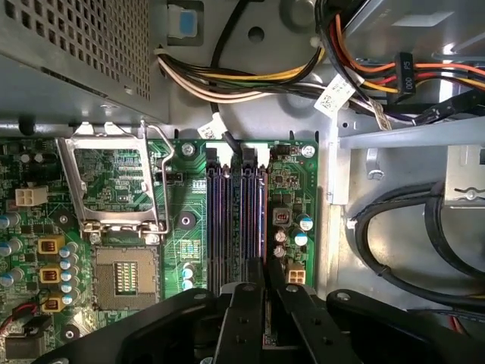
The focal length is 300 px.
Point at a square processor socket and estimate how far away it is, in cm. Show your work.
Location: (124, 285)
Edges: (95, 278), (157, 278)
Span in pixels = 157 - 95 = 62 px
True span ≈ 3.8 cm
Depth = focal length · true span / span in pixels = 300 · 3.8 / 62 = 18.4 cm
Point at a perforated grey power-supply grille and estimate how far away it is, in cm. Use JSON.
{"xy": [76, 45], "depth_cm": 7.8}
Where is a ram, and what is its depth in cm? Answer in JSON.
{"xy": [261, 220], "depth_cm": 16.8}
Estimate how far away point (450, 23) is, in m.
0.124
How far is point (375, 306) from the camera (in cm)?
10.1
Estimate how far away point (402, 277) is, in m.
0.210
